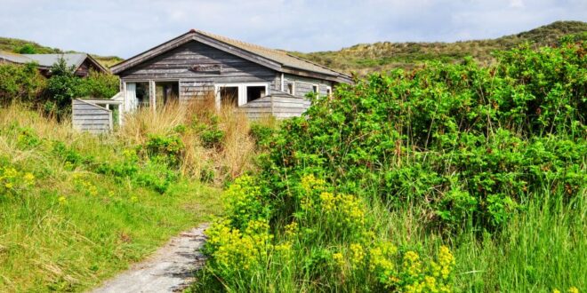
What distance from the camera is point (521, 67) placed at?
605cm

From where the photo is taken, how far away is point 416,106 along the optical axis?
5.48 m

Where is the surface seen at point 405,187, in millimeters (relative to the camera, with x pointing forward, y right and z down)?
(4668, 937, 347)

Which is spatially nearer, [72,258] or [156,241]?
[72,258]

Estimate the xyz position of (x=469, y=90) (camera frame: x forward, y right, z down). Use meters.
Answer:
(5.71, 1.80, -0.58)

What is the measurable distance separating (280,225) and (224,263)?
1073 millimetres

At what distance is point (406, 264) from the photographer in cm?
357

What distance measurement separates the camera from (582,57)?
5.82 meters

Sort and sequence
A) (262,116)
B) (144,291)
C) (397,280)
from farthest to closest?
(262,116) → (144,291) → (397,280)

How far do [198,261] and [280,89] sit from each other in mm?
14584

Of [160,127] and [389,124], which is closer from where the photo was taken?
[389,124]

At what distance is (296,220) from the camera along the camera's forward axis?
195 inches

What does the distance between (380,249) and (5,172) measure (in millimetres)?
4821

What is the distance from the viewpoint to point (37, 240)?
5.57 metres

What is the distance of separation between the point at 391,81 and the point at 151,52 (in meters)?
17.1

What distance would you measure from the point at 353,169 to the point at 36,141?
647 centimetres

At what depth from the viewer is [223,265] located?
14.1 feet

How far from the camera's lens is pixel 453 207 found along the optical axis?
175 inches

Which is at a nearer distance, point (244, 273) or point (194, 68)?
point (244, 273)

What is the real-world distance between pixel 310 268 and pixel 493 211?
143cm

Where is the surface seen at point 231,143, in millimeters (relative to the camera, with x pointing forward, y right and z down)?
(11055, -1229, -62)

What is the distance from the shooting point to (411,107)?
5508mm

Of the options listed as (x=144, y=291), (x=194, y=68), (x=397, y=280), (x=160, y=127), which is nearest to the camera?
(x=397, y=280)
